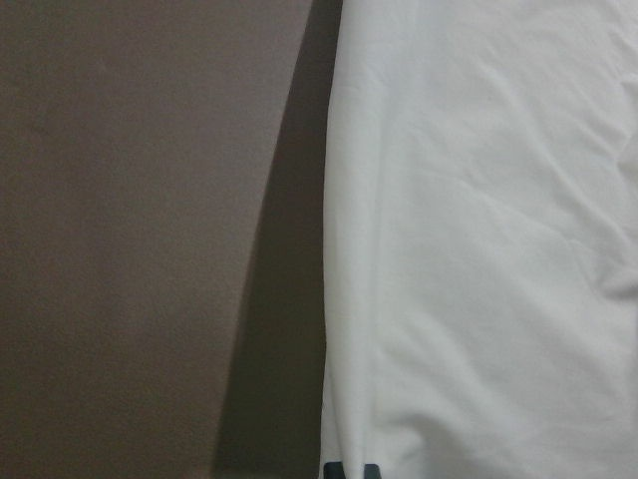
What's farther from the viewpoint: point (95,42) or point (266,86)?

point (266,86)

What's the distance from my viewpoint to point (245,275)? Report lengths in inches. Round it. Leave out the unit.

7

Is it point (230,259) or point (446,220) that's farther from the camera?

point (446,220)

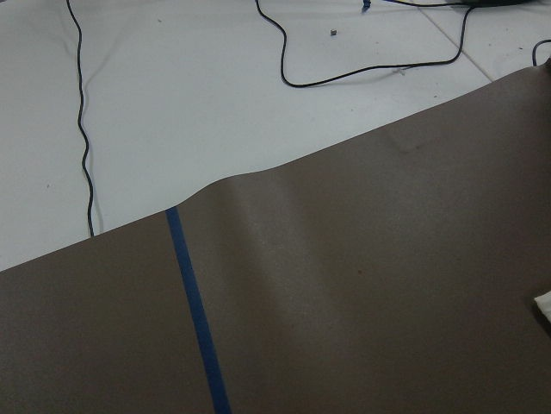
What's farther from the viewpoint: point (98,353) or point (321,190)?

point (321,190)

What's the distance from my viewpoint to point (294,389)? Report lengths in inches. Round it. Leave out the unit.

10

Is it point (144,147) or point (354,292) that's farther from the camera?

point (144,147)

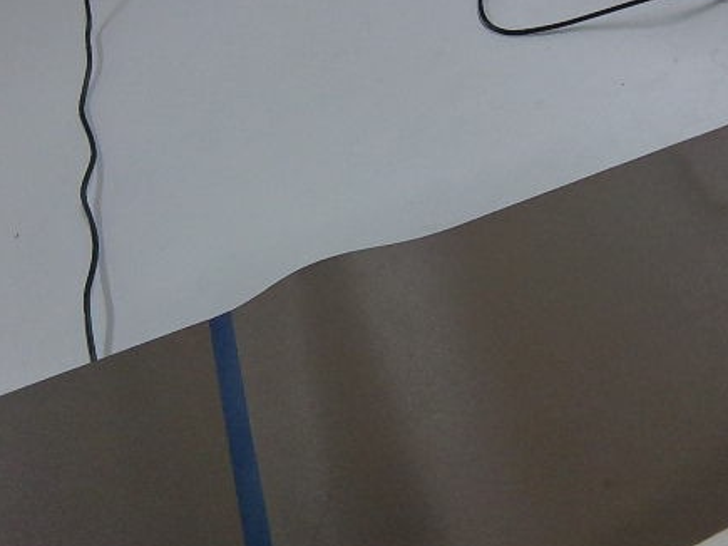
What's farther from the viewpoint: point (459,196) or point (266,453)?

point (459,196)

What's the distance from my viewpoint to point (205,67)? Report lengths in inches. Round it. Leave out the unit.

22

Is it point (496,193) or point (594,404) that's farther from the camera?

point (496,193)

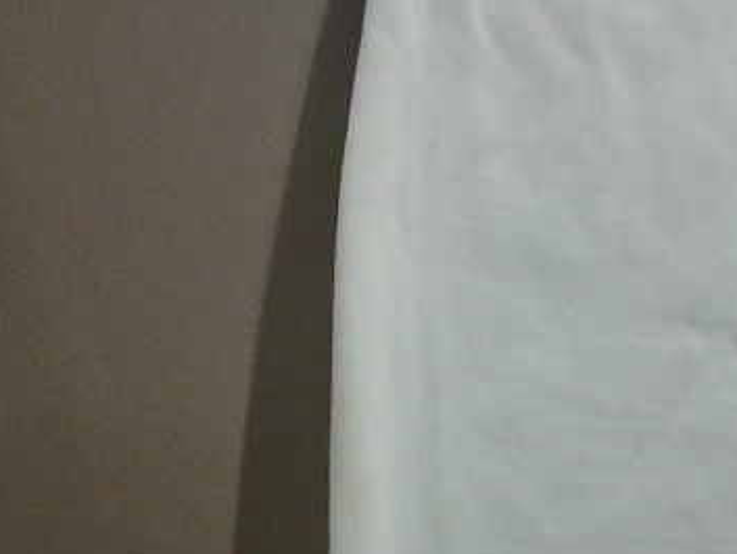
What's the distance from my viewpoint to point (13,78)? Report lengths in inches. Round it. Leave out the unit.

7

